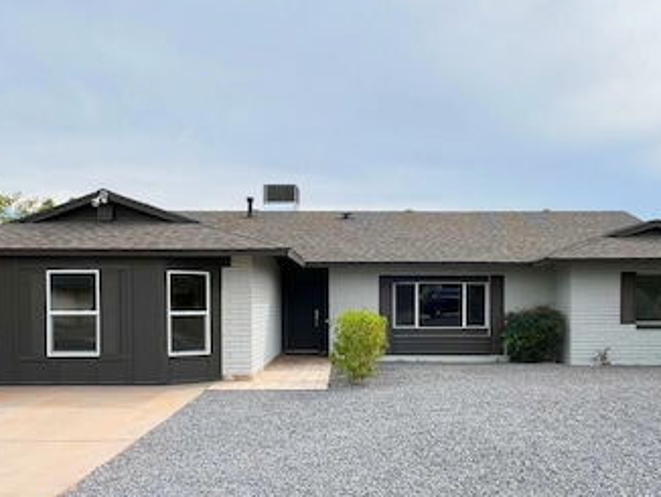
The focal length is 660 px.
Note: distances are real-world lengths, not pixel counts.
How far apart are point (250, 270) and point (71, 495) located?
7.62 meters

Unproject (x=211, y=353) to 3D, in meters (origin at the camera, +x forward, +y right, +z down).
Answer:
(12.79, -2.28, 2.08)

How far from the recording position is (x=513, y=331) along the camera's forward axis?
1612 cm

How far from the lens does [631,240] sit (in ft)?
53.0

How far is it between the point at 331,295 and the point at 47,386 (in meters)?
7.28

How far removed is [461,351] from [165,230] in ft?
26.0

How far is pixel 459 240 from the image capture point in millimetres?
18047

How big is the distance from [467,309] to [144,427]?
10.2m

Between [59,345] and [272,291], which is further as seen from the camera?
[272,291]

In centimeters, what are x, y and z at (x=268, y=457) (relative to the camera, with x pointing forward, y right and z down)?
(662, -63, 215)

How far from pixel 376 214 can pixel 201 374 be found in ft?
33.4

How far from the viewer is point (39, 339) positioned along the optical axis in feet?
41.1

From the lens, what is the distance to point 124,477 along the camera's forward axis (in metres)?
6.02

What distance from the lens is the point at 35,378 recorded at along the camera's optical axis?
1249 cm

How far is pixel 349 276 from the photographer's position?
1712 cm

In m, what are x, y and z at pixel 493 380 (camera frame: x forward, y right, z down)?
(12.35, 3.14, 2.55)

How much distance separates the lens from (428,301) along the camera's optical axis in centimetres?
1693

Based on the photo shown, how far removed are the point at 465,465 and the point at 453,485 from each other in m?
0.67

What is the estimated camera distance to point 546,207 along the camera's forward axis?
24.0 meters
